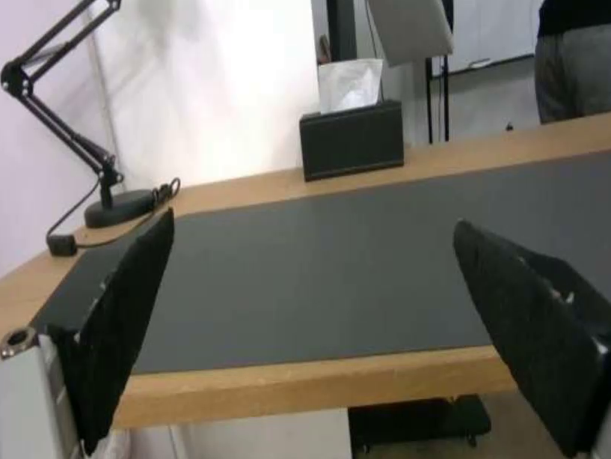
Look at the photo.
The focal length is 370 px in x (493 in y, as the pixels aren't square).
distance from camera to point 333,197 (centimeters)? 60.0 centimetres.
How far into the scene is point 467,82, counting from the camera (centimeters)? 282.5 centimetres.
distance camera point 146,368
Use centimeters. 29.4 centimetres.
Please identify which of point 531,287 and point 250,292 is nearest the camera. Point 531,287.
